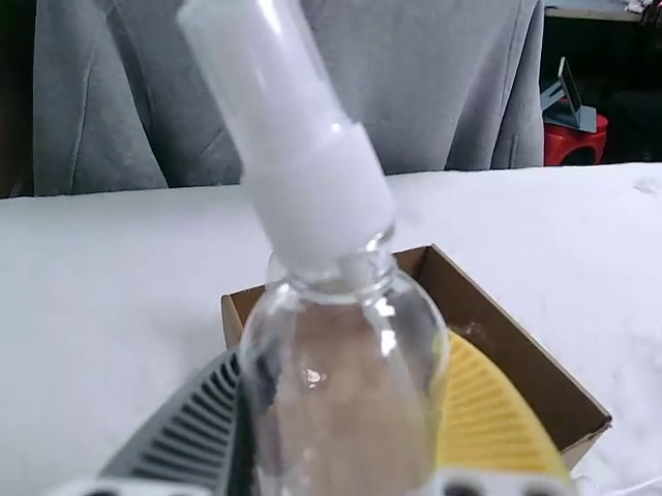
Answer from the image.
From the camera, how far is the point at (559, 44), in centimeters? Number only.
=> 133.5
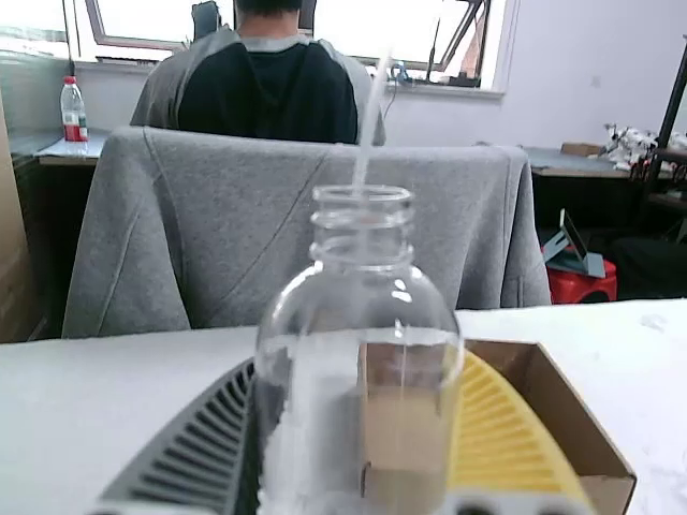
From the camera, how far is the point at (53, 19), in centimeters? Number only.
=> 139.3
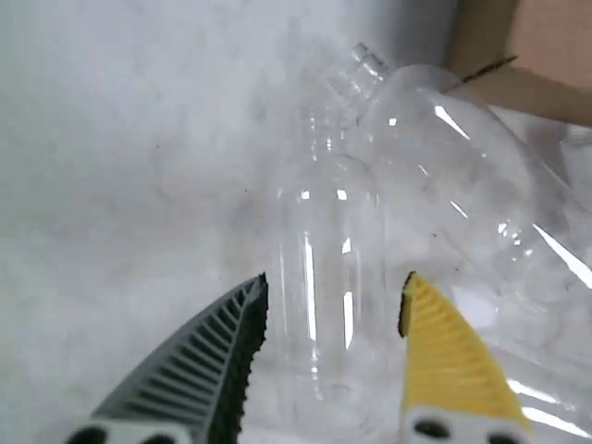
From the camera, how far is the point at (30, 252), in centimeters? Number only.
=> 17.2
